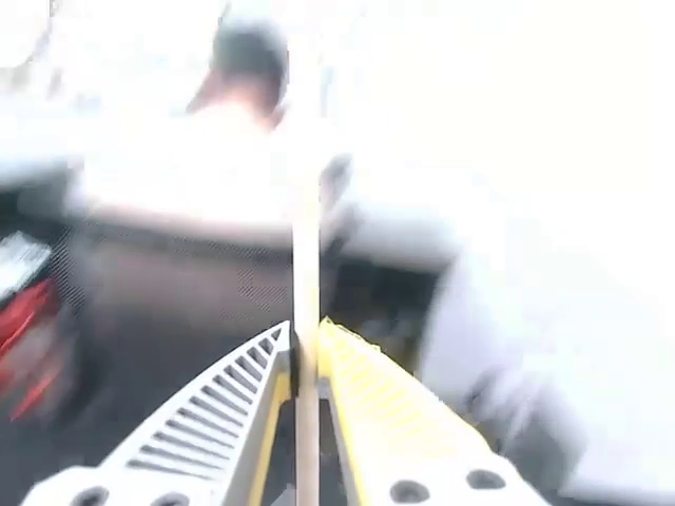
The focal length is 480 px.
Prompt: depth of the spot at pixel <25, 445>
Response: roughly 49.7 cm

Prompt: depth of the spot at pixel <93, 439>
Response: roughly 51.7 cm

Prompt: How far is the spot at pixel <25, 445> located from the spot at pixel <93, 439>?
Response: roughly 6.5 cm

